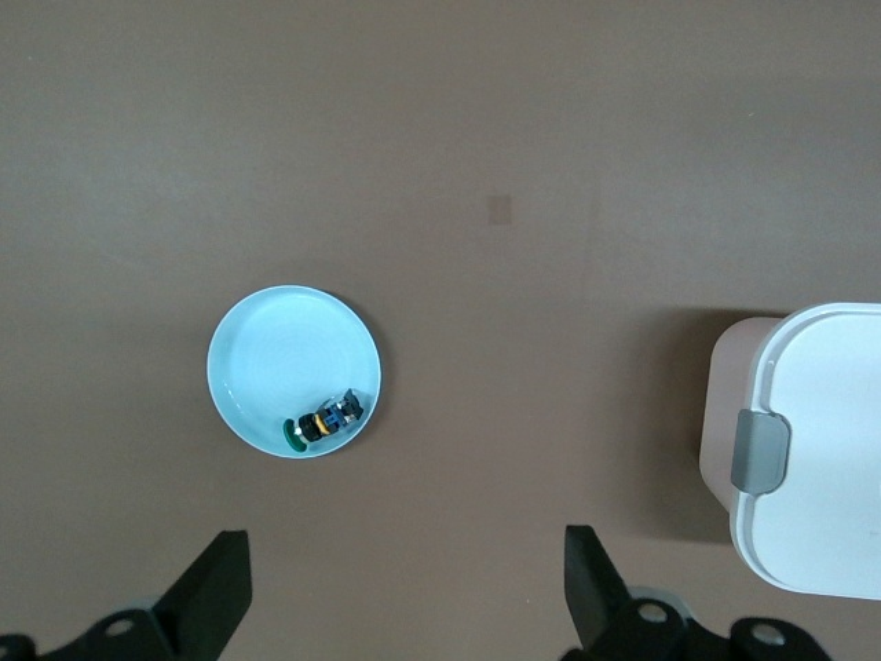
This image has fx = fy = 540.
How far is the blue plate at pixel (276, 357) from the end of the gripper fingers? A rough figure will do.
About 45 centimeters.
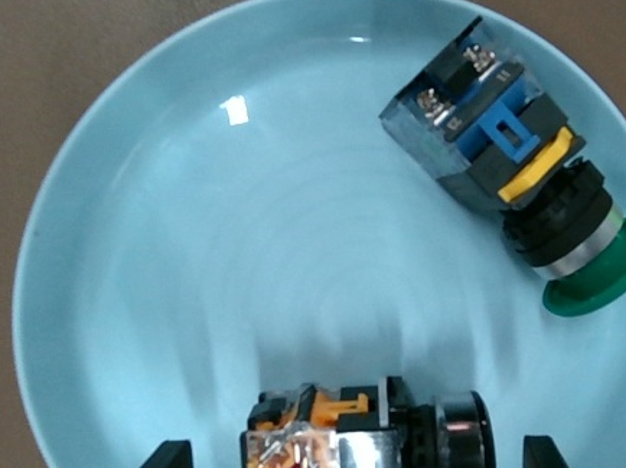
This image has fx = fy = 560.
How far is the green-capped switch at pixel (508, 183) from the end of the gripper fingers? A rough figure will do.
About 9 centimeters.
